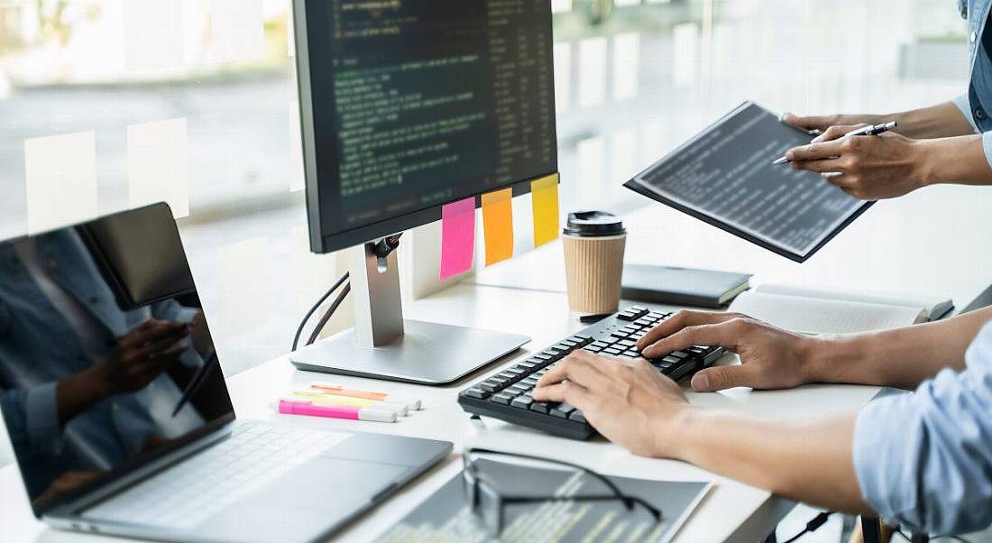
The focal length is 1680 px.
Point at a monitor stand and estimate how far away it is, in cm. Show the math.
Pixel: (399, 335)
Opposite edges: (291, 353), (519, 346)
Apparent span = sqrt((519 - 291)^2 + (353 - 346)^2) = 228 px
Actual span ≈ 22.6 cm
Depth = focal length * actual span / apparent span = 1680 * 22.6 / 228 = 166.5 cm
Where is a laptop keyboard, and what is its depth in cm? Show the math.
Pixel: (216, 475)
Opposite edges: (86, 517), (347, 434)
Apparent span = sqrt((347 - 86)^2 + (517 - 434)^2) = 274 px
Actual span ≈ 22.1 cm
Depth = focal length * actual span / apparent span = 1680 * 22.1 / 274 = 135.5 cm
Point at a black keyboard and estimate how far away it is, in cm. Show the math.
Pixel: (592, 339)
Opposite edges: (468, 411), (721, 347)
Apparent span = sqrt((721 - 468)^2 + (411 - 347)^2) = 261 px
Actual span ≈ 23.4 cm
Depth = focal length * actual span / apparent span = 1680 * 23.4 / 261 = 150.6 cm
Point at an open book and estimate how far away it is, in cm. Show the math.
Pixel: (835, 309)
Opposite edges: (730, 306), (946, 312)
Apparent span = sqrt((946 - 730)^2 + (312 - 306)^2) = 216 px
Actual span ≈ 23.2 cm
Depth = focal length * actual span / apparent span = 1680 * 23.2 / 216 = 180.4 cm
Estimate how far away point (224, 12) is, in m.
1.699
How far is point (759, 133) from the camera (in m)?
1.942
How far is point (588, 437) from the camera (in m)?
1.431
